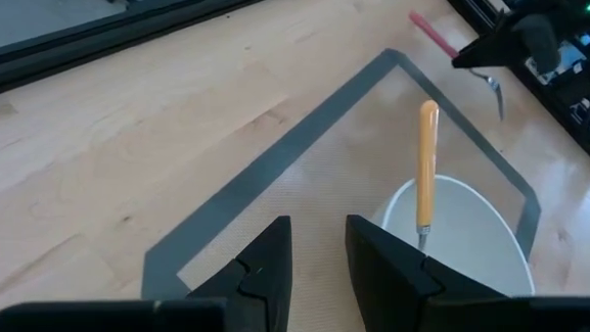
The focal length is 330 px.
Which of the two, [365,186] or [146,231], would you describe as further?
[365,186]

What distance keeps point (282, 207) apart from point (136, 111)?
5.63 inches

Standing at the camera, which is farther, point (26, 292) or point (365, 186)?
point (365, 186)

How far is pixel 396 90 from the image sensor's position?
0.42 metres

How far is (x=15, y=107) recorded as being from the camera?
0.23 m

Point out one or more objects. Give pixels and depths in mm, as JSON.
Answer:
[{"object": "fork", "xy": [495, 88], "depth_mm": 524}]

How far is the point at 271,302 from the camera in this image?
0.06 metres

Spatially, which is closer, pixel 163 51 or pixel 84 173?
pixel 84 173

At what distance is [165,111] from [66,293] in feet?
0.49

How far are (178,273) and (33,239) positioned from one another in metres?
0.09

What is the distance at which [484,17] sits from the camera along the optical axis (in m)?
0.57

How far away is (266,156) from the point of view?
29.7cm

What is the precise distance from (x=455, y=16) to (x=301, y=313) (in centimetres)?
55.2

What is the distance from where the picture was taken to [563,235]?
1.454 feet

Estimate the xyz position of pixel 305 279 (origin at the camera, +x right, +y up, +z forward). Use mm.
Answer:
(8, -92, 267)

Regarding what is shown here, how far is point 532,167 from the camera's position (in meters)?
0.48

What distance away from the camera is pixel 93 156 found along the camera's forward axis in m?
0.23

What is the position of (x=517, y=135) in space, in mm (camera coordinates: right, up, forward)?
(330, 45, 496)
